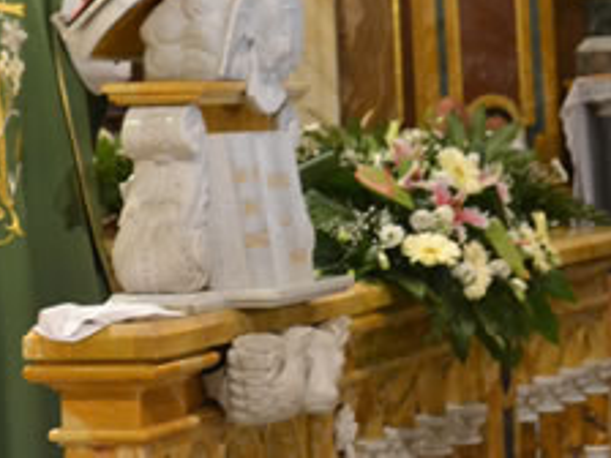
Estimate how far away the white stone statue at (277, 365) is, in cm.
381.4
